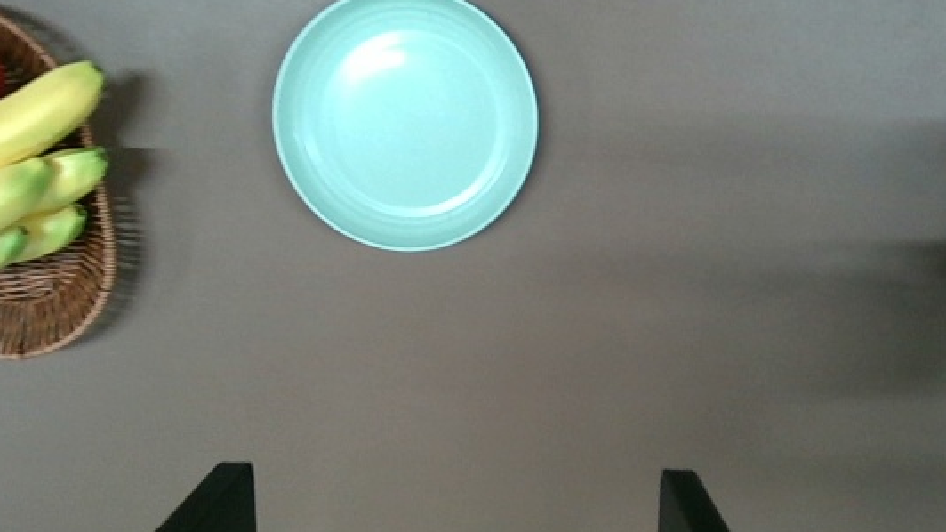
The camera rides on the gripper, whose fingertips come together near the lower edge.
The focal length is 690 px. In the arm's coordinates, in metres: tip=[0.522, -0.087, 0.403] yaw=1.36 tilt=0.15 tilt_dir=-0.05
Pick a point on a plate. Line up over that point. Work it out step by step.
Plate: pixel (408, 114)
Going straight down, the gripper lands at: (476, 212)
Gap right in the image ~ -0.052 m
Gap up in the image ~ 0.076 m
Image right, in the arm's axes = (cos(yaw), sin(yaw)) = (cos(1.36), sin(1.36)) = (0.209, 0.978)
Image up, in the arm's axes = (-sin(yaw), cos(yaw)) = (-0.978, 0.209)
Move = gap right * image right + gap up * image up = -0.052 * (0.209, 0.978) + 0.076 * (-0.978, 0.209) = (-0.085, -0.035) m
New position = tip + move = (0.522, -0.087) + (-0.085, -0.035) = (0.437, -0.122) m
Distance to move = sqrt((-0.085)**2 + (-0.035)**2) = 0.092 m
Already lined up (within 0.02 m)? 0.092 >= 0.02, so no
